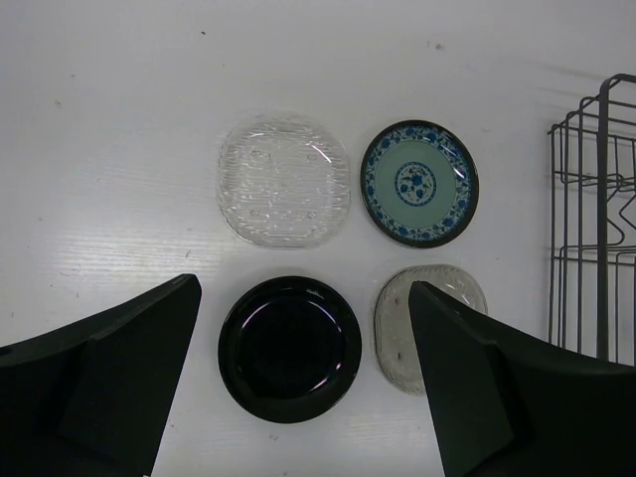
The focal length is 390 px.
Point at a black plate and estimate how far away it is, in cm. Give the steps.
Position in the image: (290, 342)
Edges: (290, 276), (290, 422)
Span in the image = 422 - 276 = 146 px
Real span: about 14.9 cm
Depth = focal length * real span / span in the image = 390 * 14.9 / 146 = 39.8 cm
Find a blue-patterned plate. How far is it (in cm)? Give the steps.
Position in the image: (418, 174)
Edges: (419, 120), (419, 246)
Span in the image = 246 - 120 = 126 px
Real span: about 14.8 cm
Depth = focal length * real span / span in the image = 390 * 14.8 / 126 = 45.8 cm
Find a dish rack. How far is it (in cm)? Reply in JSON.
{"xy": [586, 189], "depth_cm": 52.2}
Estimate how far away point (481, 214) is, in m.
0.482
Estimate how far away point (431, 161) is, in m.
0.468
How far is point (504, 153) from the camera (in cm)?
49.7
